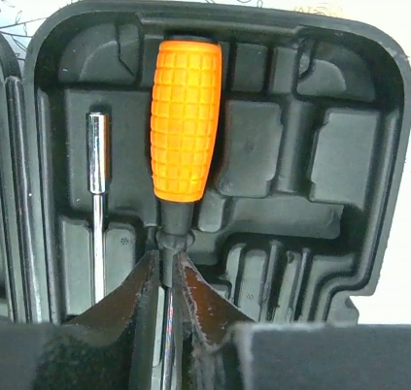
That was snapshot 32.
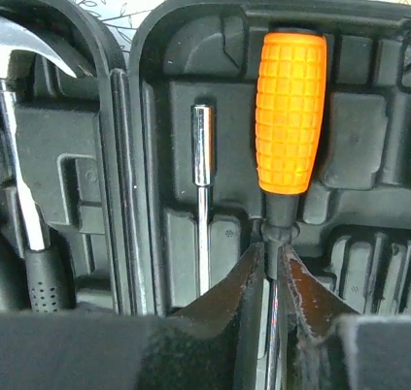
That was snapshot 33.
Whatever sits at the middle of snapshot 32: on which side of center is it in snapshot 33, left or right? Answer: Right.
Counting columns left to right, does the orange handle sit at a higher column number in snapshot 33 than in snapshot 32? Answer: Yes.
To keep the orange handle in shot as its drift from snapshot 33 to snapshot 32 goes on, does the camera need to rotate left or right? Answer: Left.
